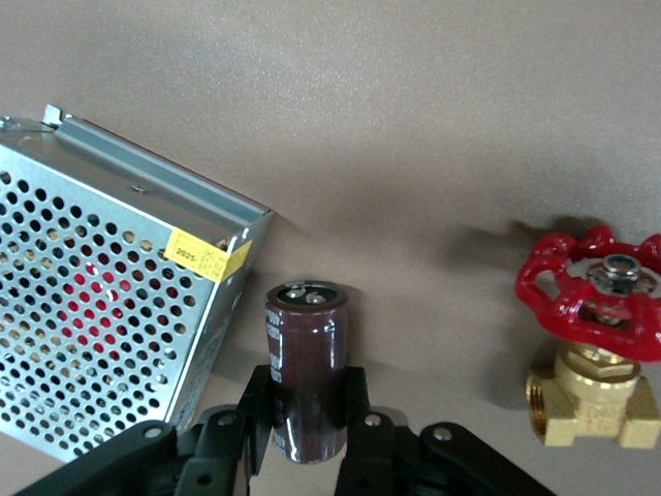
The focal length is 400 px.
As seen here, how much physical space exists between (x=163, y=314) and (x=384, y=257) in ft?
0.26

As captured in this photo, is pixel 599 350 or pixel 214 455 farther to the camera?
pixel 599 350

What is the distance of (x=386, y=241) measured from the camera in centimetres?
14.8

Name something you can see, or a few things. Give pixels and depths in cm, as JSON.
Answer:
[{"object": "perforated metal box", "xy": [102, 330], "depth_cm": 13.1}, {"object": "red-handled brass valve", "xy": [595, 330], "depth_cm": 10.1}, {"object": "electrolytic capacitor", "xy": [305, 361], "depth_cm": 13.7}]

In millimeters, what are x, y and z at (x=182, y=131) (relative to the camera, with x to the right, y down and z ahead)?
(-56, -45, 149)

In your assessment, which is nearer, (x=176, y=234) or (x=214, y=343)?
(x=176, y=234)

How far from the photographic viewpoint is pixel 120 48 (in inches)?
5.66

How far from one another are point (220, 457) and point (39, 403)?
0.312 feet

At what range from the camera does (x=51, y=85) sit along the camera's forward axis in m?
0.15

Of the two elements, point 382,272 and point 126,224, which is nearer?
point 126,224

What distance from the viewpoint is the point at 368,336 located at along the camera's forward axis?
0.16m

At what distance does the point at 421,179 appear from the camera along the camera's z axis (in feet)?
0.46

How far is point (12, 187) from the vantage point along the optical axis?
12.2cm

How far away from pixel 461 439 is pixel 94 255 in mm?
121

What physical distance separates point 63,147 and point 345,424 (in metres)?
0.14

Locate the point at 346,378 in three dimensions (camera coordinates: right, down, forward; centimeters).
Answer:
(0.5, 4.7, 14.9)

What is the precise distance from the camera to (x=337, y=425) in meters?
0.15

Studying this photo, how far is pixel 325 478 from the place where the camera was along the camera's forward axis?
183 mm
